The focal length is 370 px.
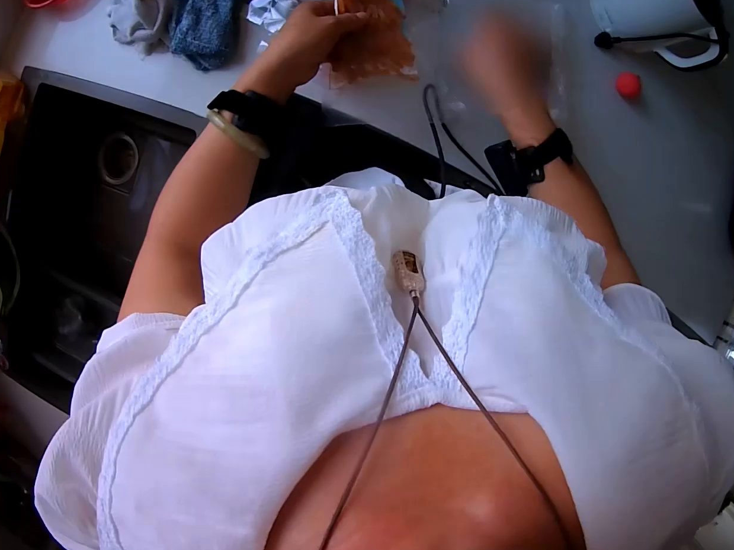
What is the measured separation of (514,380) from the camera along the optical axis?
148 mm

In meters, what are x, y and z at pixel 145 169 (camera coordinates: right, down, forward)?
(-0.444, -0.210, 0.610)

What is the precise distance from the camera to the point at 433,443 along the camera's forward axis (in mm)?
149

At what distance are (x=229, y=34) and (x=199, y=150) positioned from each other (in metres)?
0.24

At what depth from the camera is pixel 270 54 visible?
0.27 meters

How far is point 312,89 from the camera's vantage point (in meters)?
0.43

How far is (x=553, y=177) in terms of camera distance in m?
0.32

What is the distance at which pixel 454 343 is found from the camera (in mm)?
169

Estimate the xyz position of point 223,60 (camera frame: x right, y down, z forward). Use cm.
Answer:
(-19.4, -29.1, 40.4)

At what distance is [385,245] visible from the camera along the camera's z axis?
194 millimetres

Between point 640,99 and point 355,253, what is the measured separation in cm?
68.7

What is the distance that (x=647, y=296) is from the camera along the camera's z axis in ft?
0.80

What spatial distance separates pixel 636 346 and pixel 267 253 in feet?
0.68

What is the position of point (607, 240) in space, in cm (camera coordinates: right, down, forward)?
(24.3, -3.4, 30.9)

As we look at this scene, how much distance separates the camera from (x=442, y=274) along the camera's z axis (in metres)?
0.20
